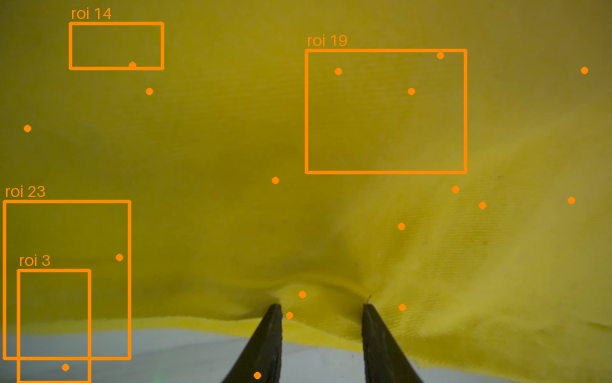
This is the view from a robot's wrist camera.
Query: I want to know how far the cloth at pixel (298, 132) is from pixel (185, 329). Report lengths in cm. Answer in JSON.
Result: {"estimate_cm": 10.5}
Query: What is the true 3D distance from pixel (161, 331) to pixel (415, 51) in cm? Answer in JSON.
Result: {"estimate_cm": 15.2}
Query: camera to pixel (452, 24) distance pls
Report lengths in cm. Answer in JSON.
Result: {"estimate_cm": 6.4}
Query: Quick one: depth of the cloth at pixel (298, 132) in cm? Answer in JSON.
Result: {"estimate_cm": 7.4}
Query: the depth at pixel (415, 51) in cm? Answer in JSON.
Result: {"estimate_cm": 6.7}
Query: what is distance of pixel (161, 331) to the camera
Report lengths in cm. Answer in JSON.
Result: {"estimate_cm": 10.3}
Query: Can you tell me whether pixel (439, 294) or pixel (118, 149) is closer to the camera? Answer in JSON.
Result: {"estimate": "pixel (118, 149)"}
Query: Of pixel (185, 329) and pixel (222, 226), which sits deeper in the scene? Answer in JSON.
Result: {"estimate": "pixel (185, 329)"}
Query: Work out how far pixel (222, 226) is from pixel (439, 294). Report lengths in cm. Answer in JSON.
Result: {"estimate_cm": 10.0}
